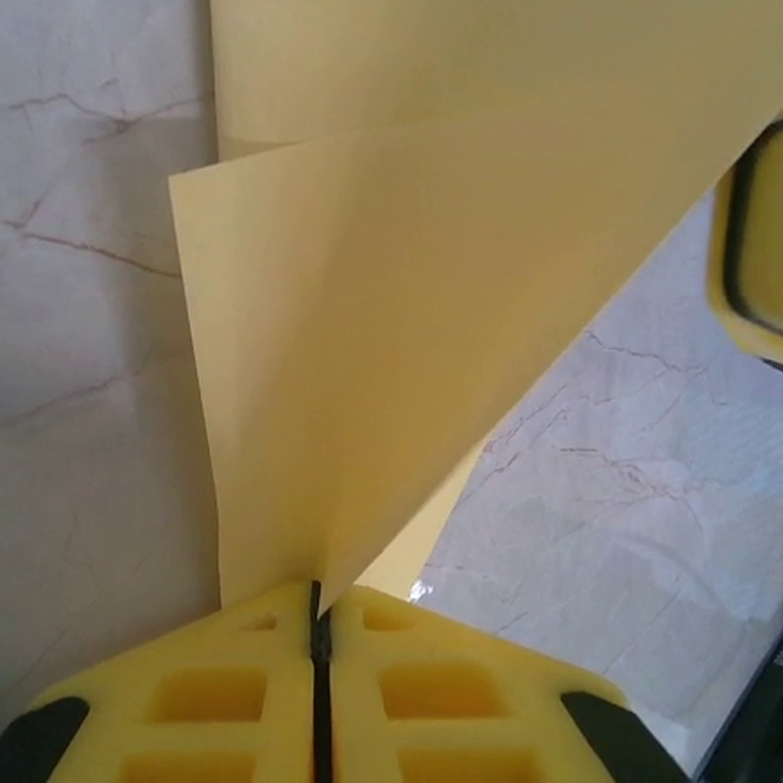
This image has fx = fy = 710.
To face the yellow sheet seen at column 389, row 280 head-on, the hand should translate 0.007 m to the right and 0.047 m up.
